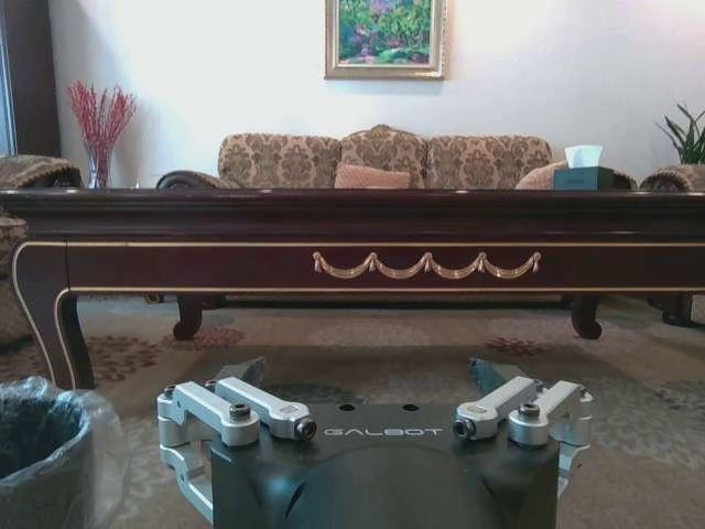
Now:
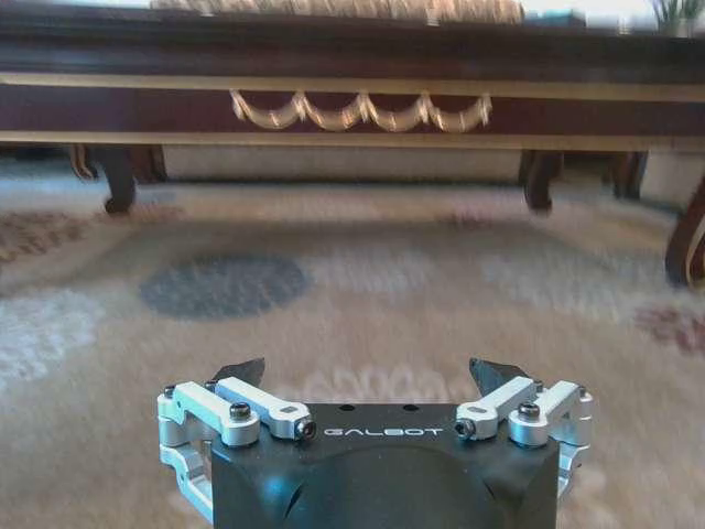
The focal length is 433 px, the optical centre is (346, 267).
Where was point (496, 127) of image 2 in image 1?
[547, 274]
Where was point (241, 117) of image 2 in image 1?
[318, 270]
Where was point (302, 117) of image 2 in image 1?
[370, 267]
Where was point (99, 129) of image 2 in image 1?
[198, 280]
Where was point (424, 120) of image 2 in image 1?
[479, 268]
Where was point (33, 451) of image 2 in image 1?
out of view
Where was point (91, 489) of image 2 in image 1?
out of view
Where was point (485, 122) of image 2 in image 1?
[535, 269]
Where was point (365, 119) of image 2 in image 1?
[426, 269]
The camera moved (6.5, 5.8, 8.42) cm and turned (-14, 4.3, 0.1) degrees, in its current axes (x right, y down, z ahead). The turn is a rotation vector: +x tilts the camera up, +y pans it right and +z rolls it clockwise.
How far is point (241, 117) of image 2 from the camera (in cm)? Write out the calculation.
In image 1: (318, 270)
Lens distortion: small
Corrected for the turn = (318, 270) rotated by (14, -4.3, -0.1) degrees = (284, 162)
Parallax in y = 162 − 117 = 45 px
Pixels from centre = 162 − 267 = -105 px
Depth = (focal length × move down − pixels from centre × move ahead) ÷ parallax = (433 × 5.8 − (-105) × 8.42) ÷ 45 = (2511.4 − (-884.1)) ÷ 45 = 3395.5 ÷ 45 = 75.5 cm
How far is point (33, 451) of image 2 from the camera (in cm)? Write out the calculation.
In image 1: out of view, so can't triangulate
Estimated depth ≈ 49.6 cm
